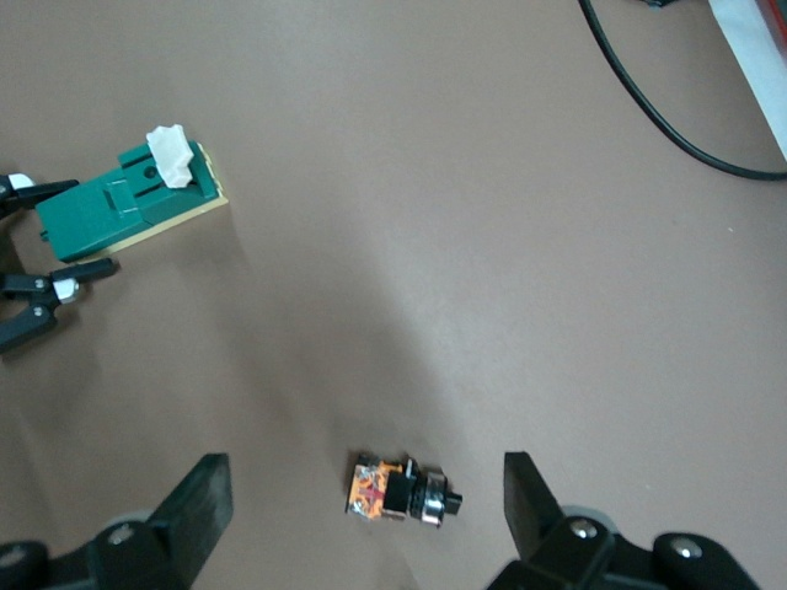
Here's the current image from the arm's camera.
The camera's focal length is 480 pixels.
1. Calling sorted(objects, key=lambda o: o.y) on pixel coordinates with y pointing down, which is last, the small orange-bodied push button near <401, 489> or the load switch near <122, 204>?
the small orange-bodied push button
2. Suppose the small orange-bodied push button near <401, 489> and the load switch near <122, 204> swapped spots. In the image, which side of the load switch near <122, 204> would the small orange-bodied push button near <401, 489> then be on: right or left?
left
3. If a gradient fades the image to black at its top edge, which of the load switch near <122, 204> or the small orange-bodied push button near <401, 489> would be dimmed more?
the load switch
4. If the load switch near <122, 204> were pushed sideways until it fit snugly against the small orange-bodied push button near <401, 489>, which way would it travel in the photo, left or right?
right
